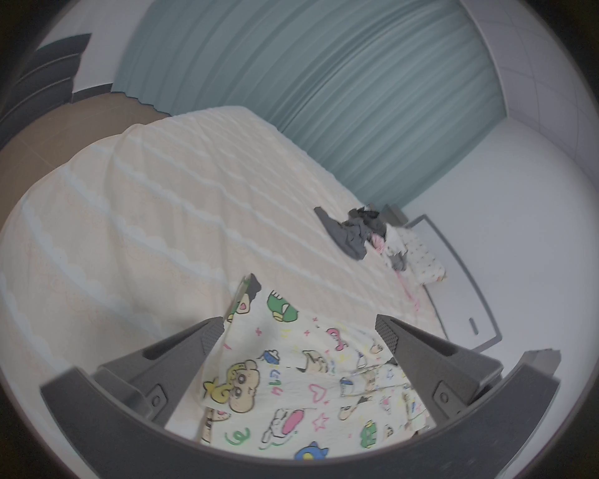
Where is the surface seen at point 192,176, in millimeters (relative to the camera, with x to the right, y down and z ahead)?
(-179, -106, 234)

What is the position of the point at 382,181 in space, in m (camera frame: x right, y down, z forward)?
(0.920, -0.635, 1.592)

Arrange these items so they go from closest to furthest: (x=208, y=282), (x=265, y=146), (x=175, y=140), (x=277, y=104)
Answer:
1. (x=208, y=282)
2. (x=175, y=140)
3. (x=265, y=146)
4. (x=277, y=104)

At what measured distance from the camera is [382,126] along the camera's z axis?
116.1cm

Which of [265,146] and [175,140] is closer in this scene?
[175,140]

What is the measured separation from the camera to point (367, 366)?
0.723 ft

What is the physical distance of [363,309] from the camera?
0.348m

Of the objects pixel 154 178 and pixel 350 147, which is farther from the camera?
pixel 350 147

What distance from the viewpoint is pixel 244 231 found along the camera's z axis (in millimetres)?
248

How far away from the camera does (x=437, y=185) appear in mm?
1533

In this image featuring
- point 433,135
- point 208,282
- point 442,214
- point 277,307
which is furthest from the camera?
point 442,214

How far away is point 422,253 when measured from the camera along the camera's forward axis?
130.1 centimetres

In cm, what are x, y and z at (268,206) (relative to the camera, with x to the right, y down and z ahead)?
(-6.4, -7.0, 33.7)

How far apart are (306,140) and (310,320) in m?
1.405

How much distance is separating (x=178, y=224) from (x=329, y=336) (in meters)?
0.260

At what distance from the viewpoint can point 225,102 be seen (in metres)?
0.951

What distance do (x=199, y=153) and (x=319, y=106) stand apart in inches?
47.62

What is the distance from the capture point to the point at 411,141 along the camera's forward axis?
1.237 meters

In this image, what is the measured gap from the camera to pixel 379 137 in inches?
48.60

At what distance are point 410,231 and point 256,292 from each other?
5.942ft

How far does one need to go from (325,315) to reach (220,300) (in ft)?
0.559

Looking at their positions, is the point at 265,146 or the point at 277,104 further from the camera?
the point at 277,104

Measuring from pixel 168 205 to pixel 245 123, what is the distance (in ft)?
2.129
